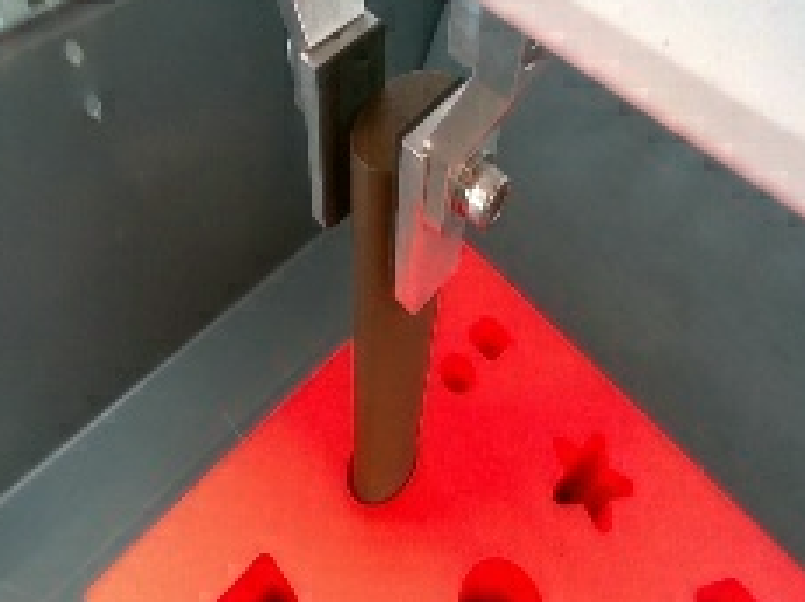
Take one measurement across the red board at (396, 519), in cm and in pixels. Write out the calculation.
Real size ≈ 25.4 cm
Edges: (162, 519), (747, 519)
Size in pixels = 747 - 162 = 585 px
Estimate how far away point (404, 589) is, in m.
0.220
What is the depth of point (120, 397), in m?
0.312
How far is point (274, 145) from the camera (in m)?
0.325
